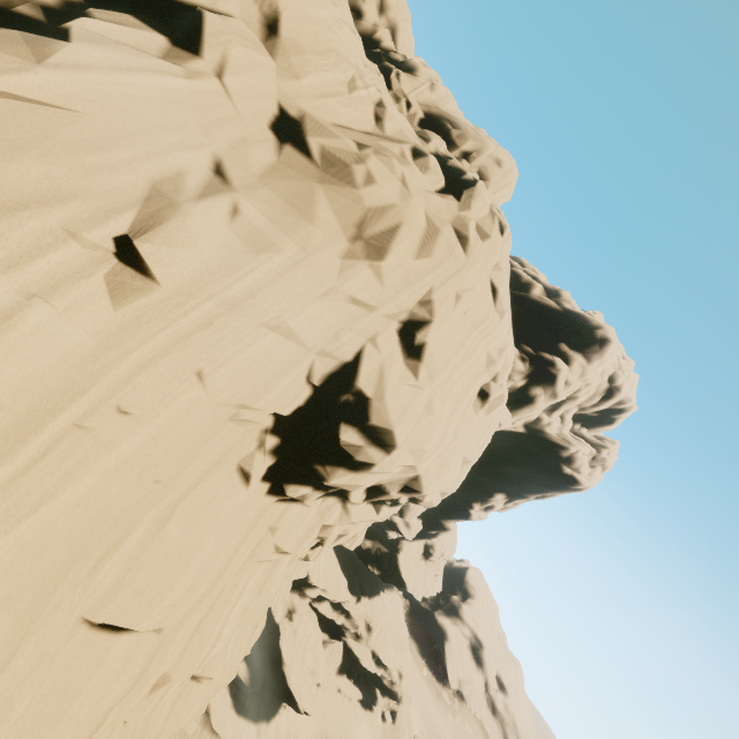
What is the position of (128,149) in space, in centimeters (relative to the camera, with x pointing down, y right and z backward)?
(-334, -365, -561)

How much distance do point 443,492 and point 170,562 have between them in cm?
997

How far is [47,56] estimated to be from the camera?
512cm

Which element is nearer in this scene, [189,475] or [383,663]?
[189,475]

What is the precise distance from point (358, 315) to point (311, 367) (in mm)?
1863

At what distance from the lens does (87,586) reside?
6438mm

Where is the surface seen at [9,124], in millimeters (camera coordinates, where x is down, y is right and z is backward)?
(-2921, -4282, -4398)

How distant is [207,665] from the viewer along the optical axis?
11.1m

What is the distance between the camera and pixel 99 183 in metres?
4.99

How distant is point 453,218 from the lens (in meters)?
12.2

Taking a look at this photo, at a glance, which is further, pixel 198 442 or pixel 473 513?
pixel 473 513

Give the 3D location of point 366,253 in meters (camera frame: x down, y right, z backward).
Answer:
(-2.60, -0.06, -8.29)

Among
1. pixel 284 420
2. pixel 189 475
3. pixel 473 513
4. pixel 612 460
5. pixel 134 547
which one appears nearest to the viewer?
pixel 134 547

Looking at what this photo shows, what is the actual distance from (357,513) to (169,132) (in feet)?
39.5

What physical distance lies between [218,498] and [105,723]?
4656 millimetres

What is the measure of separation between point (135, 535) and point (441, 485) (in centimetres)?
955

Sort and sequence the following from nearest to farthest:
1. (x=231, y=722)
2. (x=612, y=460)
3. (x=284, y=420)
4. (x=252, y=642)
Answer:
1. (x=284, y=420)
2. (x=252, y=642)
3. (x=231, y=722)
4. (x=612, y=460)

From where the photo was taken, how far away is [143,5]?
8.15 m

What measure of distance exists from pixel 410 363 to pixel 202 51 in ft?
29.2

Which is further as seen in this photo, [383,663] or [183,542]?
[383,663]

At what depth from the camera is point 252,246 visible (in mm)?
6430

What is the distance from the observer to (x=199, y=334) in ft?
21.5

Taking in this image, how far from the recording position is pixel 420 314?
10.9 metres
